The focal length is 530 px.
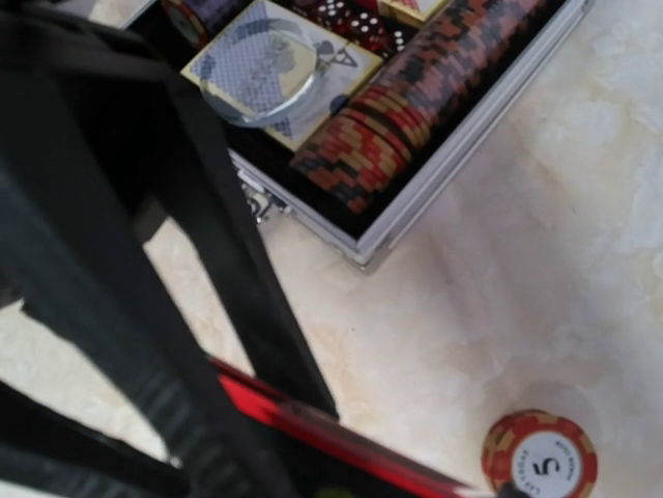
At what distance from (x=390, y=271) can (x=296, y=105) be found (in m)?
0.090

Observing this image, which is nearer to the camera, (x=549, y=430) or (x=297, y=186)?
(x=549, y=430)

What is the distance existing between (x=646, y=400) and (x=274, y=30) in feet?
0.821

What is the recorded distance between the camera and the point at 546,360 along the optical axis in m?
0.210

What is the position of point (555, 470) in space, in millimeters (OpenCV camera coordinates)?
(85, 82, 179)

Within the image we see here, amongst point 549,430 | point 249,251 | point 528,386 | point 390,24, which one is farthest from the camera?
point 390,24

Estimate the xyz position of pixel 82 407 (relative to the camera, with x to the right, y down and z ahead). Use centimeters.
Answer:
(-12.2, 7.9, 24.4)

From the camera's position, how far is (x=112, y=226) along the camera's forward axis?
66mm

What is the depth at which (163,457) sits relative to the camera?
229mm

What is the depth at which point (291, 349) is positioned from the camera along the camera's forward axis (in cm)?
10.7

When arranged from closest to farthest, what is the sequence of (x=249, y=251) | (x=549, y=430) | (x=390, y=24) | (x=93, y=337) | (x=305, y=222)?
(x=93, y=337), (x=249, y=251), (x=549, y=430), (x=305, y=222), (x=390, y=24)

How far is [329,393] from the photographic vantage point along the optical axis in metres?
0.111

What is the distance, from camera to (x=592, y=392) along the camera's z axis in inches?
7.93

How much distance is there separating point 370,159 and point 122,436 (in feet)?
0.562

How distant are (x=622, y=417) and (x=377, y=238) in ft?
0.414

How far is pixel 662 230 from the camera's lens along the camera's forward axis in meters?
0.218

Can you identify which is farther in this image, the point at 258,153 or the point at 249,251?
the point at 258,153

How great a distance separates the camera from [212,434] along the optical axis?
0.069 meters

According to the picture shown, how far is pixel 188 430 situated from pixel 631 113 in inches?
10.24

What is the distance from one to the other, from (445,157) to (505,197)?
0.040 metres

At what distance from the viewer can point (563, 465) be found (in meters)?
0.179

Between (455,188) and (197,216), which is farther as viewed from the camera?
(455,188)

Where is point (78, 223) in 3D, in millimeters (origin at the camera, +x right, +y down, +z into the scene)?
(-30, -3, 61)
